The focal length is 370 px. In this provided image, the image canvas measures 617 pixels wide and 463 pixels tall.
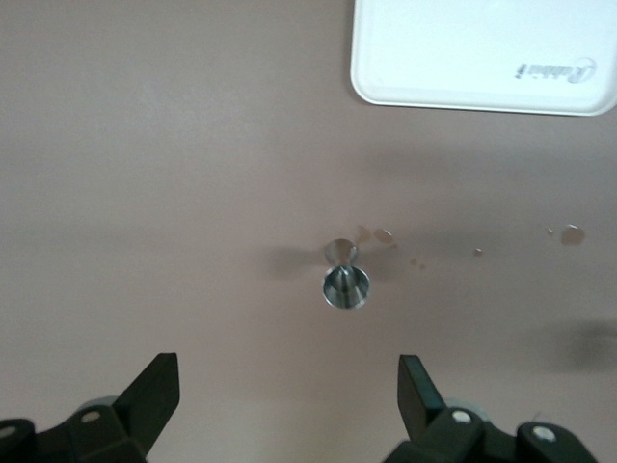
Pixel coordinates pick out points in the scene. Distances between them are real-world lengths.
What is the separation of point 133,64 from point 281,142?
0.618ft

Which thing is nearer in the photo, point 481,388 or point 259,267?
point 259,267

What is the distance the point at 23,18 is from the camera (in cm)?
41.2

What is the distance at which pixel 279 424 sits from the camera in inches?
21.57

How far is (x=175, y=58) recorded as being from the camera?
421 millimetres

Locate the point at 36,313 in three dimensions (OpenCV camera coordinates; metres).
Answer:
(-0.374, 0.105, 0.503)

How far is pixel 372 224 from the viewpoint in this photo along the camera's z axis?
0.470m

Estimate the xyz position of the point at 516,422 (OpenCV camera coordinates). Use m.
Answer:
(0.302, 0.276, 0.546)

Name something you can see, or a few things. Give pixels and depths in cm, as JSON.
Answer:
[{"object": "small steel jigger", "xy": [344, 277], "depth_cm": 36.8}]

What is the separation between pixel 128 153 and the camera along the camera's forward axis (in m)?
0.449

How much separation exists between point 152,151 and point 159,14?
150mm

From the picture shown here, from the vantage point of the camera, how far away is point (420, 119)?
1.434 ft

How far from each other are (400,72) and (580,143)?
9.24 inches

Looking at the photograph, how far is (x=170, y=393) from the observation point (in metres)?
0.143

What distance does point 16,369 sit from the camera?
1.725 ft

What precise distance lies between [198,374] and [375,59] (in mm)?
471

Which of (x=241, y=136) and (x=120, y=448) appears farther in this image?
(x=241, y=136)
